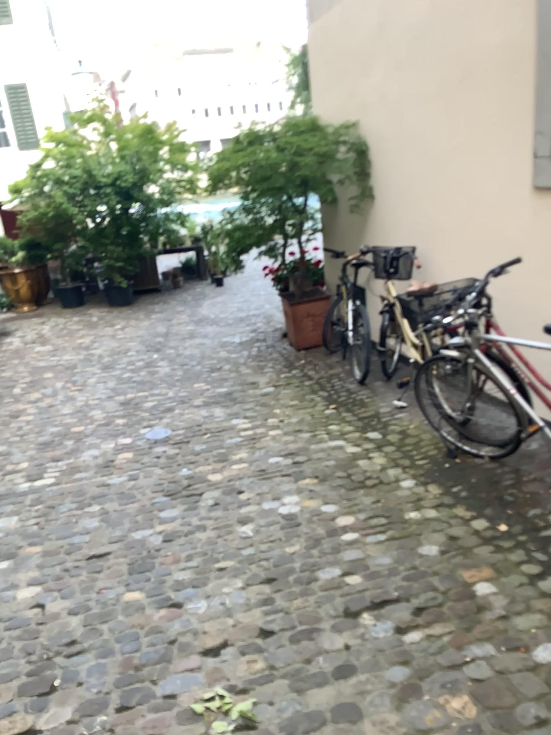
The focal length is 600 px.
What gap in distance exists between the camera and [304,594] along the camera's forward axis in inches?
95.3

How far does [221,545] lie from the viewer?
2.84 meters

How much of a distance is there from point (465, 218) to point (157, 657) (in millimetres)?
3221

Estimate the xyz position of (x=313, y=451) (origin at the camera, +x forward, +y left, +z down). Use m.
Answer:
(3.88, -0.25, 0.59)

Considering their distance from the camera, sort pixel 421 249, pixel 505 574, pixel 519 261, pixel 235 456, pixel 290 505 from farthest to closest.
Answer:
pixel 421 249
pixel 235 456
pixel 519 261
pixel 290 505
pixel 505 574

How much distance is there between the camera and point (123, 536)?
301cm

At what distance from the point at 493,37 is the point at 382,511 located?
2.73 m

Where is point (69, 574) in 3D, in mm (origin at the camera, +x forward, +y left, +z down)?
(2725, 931, 973)

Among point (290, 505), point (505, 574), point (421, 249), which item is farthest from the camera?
point (421, 249)

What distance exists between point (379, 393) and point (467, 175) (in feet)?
5.94

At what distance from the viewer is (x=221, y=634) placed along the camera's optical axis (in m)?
2.24

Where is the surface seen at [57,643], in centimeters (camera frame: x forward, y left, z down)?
(227, 82, 107)

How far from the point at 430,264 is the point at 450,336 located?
1464 mm

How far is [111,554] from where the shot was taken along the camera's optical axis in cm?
286

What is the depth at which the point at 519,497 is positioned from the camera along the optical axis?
299cm

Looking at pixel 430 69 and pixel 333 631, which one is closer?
pixel 333 631

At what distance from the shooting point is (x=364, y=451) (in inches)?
150

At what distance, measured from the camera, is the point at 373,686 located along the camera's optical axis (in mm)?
1939

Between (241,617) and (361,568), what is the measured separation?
1.85ft

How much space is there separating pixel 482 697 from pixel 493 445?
190 centimetres

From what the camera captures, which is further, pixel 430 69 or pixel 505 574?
pixel 430 69

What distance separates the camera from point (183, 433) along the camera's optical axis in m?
4.37
